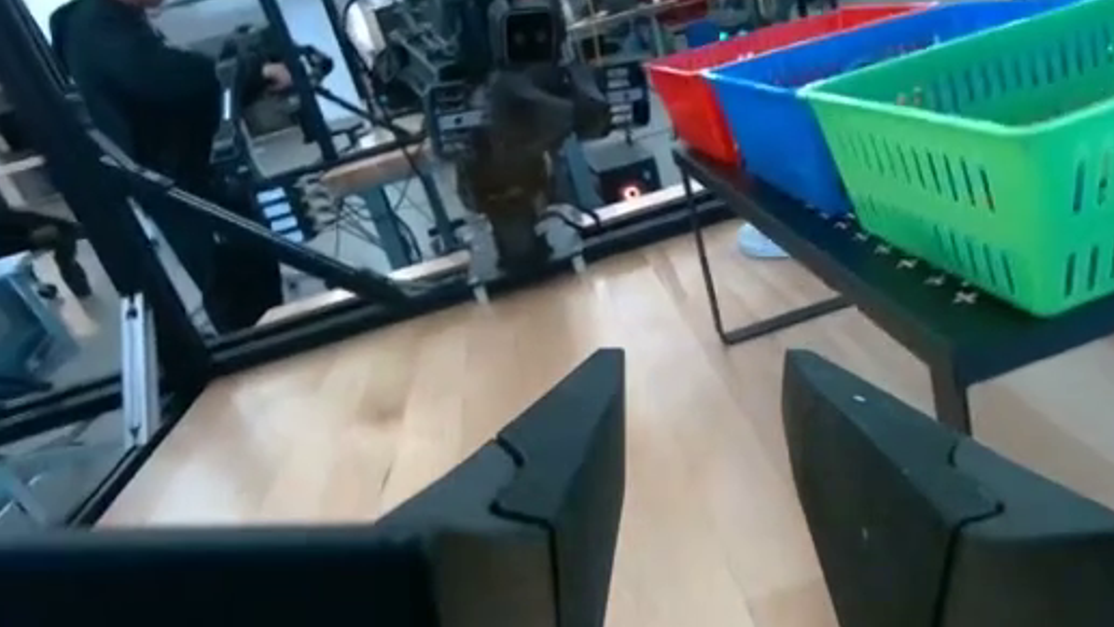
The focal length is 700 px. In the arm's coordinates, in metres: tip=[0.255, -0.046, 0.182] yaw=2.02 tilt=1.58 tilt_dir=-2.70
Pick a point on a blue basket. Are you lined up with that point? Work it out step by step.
Blue basket: pixel (772, 123)
Going straight down, the gripper lands: below the picture
Error right in the picture: about 0.041 m
Error up in the picture: about 0.196 m
Picture right, in the arm's axes = (cos(yaw), sin(yaw)) = (cos(2.02), sin(2.02)) = (-0.434, 0.901)
Picture up, in the arm's axes = (-sin(yaw), cos(yaw)) = (-0.901, -0.434)
Move = error right * picture right + error up * picture up = 0.041 * (-0.434, 0.901) + 0.196 * (-0.901, -0.434) = (-0.194, -0.048) m
Goal = tip + move = (0.255, -0.046) + (-0.194, -0.048) = (0.061, -0.094) m
Length of the move = sqrt((-0.194)^2 + (-0.048)^2) = 0.200 m
Lined up (within 0.02 m)? 0.200 >= 0.02, so no
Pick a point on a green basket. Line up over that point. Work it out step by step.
Green basket: pixel (1084, 145)
Going straight down, the gripper lands: below the picture
Error right in the picture: about 0.093 m
Error up in the picture: about 0.063 m
Picture right, in the arm's axes = (cos(yaw), sin(yaw)) = (cos(2.02), sin(2.02)) = (-0.434, 0.901)
Picture up, in the arm's axes = (-sin(yaw), cos(yaw)) = (-0.901, -0.434)
Move = error right * picture right + error up * picture up = 0.093 * (-0.434, 0.901) + 0.063 * (-0.901, -0.434) = (-0.097, 0.056) m
Goal = tip + move = (0.255, -0.046) + (-0.097, 0.056) = (0.158, 0.010) m
Length of the move = sqrt((-0.097)^2 + 0.056^2) = 0.112 m
Lined up before moving (within 0.02 m)? 0.112 >= 0.02, so no
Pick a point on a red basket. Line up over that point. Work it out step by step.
Red basket: pixel (681, 85)
Going straight down, the gripper lands: below the picture
Error right in the picture: about 0.011 m
Error up in the picture: about 0.310 m
Picture right, in the arm's axes = (cos(yaw), sin(yaw)) = (cos(2.02), sin(2.02)) = (-0.434, 0.901)
Picture up, in the arm's axes = (-sin(yaw), cos(yaw)) = (-0.901, -0.434)
Move = error right * picture right + error up * picture up = 0.011 * (-0.434, 0.901) + 0.310 * (-0.901, -0.434) = (-0.284, -0.125) m
Goal = tip + move = (0.255, -0.046) + (-0.284, -0.125) = (-0.029, -0.171) m
Length of the move = sqrt((-0.284)^2 + (-0.125)^2) = 0.310 m
Lined up before moving (within 0.02 m)? 0.310 >= 0.02, so no
